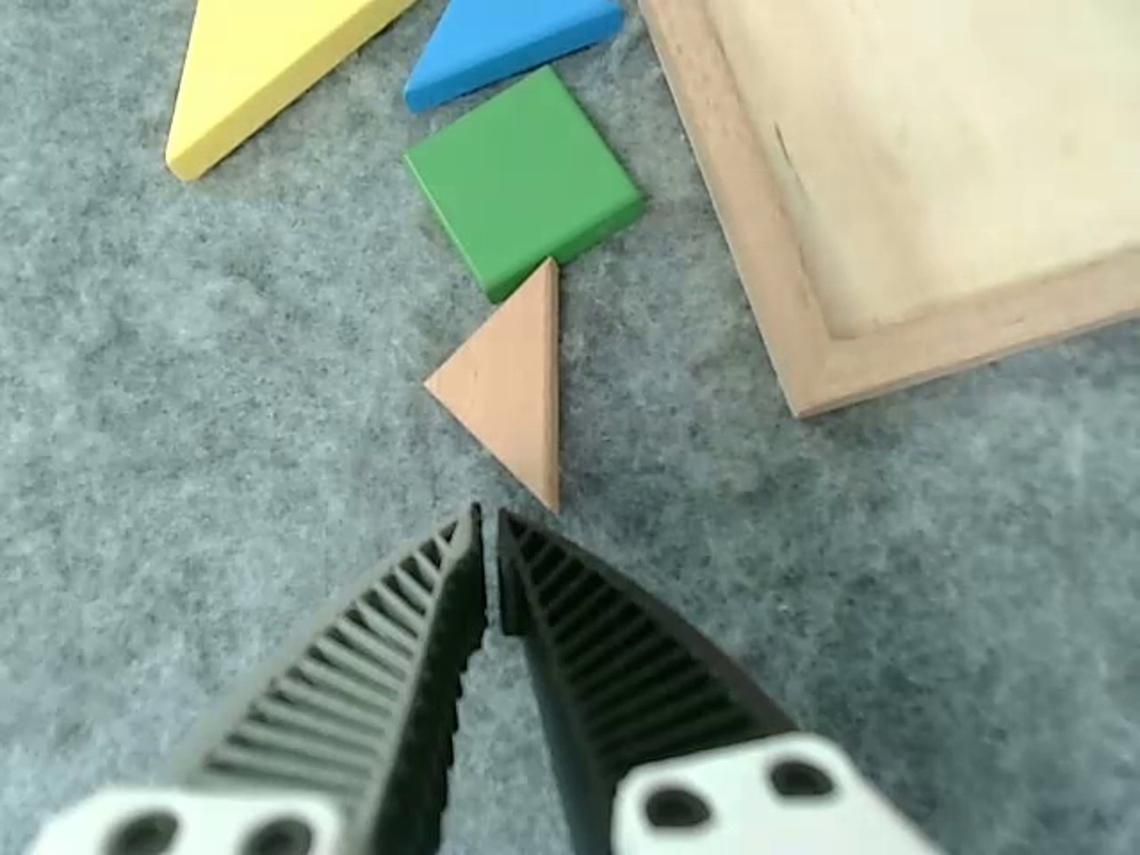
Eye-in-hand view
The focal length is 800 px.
Q1. Were the green square and the grey felt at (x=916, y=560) swapped, would the camera then see the grey felt to the right or left of the green square?
A1. left

Q2. To tow the grey felt further from the centre of the photo, which side of it should the rope be tied to, right or left?
A2. right

Q3. If a printer prints this photo starting from its bottom edge, which of the green square or the grey felt gets printed first?
A3. the grey felt

